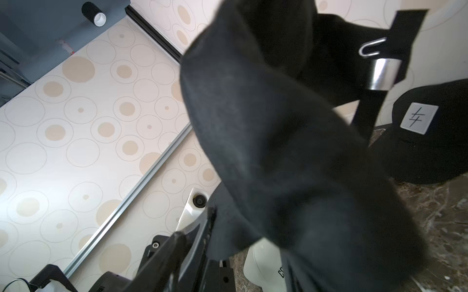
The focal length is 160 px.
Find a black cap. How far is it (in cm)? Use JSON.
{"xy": [420, 149], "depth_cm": 31.3}
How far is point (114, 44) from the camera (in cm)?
71.2
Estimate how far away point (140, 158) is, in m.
0.698
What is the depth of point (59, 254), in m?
0.576
